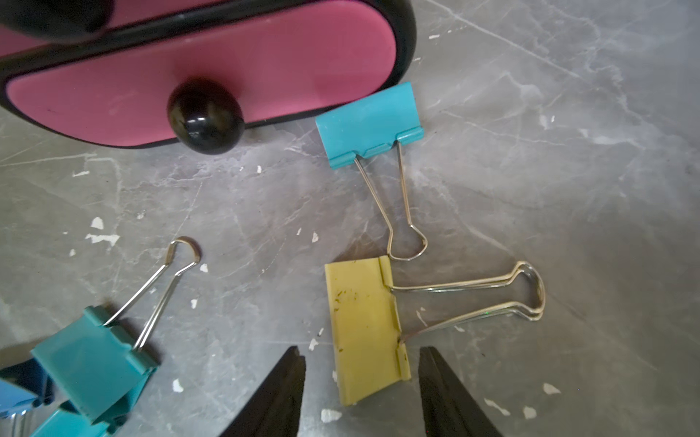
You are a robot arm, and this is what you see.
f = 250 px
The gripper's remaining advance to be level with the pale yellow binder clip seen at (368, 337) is 1.0 centimeters.
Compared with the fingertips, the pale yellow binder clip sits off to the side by 0.4 centimeters to the right.
